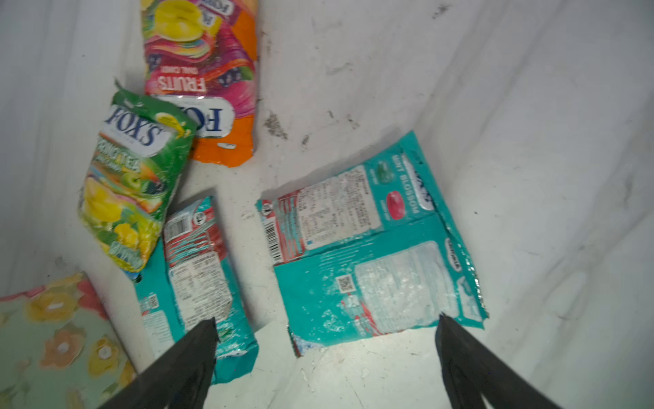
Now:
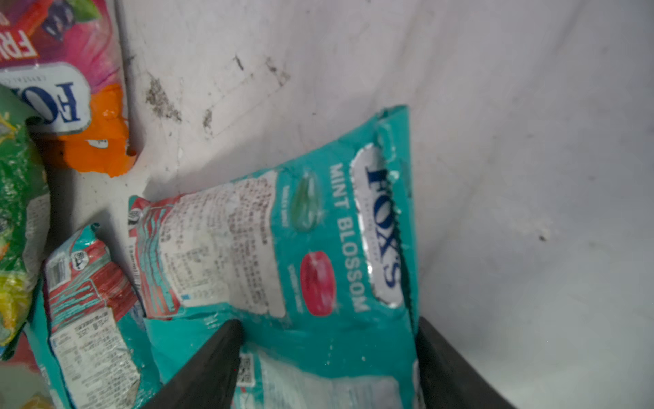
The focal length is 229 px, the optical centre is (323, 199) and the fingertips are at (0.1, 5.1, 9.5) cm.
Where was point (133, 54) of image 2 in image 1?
[261, 98]
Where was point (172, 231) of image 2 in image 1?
[307, 204]
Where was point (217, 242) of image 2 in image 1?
[335, 203]
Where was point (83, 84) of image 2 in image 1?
[230, 111]
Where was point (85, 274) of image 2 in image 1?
[203, 228]
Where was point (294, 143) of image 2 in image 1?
[358, 158]
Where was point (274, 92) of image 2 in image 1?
[349, 132]
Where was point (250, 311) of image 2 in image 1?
[356, 234]
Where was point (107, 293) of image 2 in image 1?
[214, 242]
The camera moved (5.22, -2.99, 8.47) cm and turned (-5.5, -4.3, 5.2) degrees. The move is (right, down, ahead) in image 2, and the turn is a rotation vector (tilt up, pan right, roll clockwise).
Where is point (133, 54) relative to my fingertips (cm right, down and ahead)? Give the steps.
Same point in image 1: (261, 98)
Lens distortion: small
Without the rotation = (261, 98) rotated by (5.5, 4.3, -5.2) degrees = (267, 78)
Parallax in x = 267 - 133 = 134 px
Pixels from centre = 267 - 323 = -56 px
Depth = (focal length × move right - pixels from centre × move ahead) / parallax = (229 × 5.22 - (-56) × 8.47) / 134 = (1195.38 - (-474.32)) / 134 = 1669.7 / 134 = 12.5 cm
Right of the camera ≈ -10.4 cm
Down from the camera ≈ -7.4 cm
Offset = (right, down, depth) - fingertips = (-10.4, -7.4, 12.5) - (0.1, 5.1, 9.5) = (-10.5, -12.5, 3.0) cm
Would the fingertips close on that exact spot? no
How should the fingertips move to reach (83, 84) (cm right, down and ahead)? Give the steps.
Same point in image 1: (230, 111)
Lens distortion: small
Without the rotation = (230, 111) rotated by (5.5, 4.3, -5.2) degrees = (238, 96)
Parallax in x = 238 - 83 = 155 px
Pixels from centre = 238 - 323 = -85 px
Depth = (focal length × move right - pixels from centre × move ahead) / parallax = (229 × 5.22 - (-85) × 8.47) / 155 = (1195.38 - (-719.95)) / 155 = 1915.33 / 155 = 12.4 cm
Right of the camera ≈ -13.0 cm
Down from the camera ≈ -5.8 cm
Offset = (right, down, depth) - fingertips = (-13.0, -5.8, 12.4) - (0.1, 5.1, 9.5) = (-13.1, -10.9, 2.9) cm
Would the fingertips close on that exact spot? no
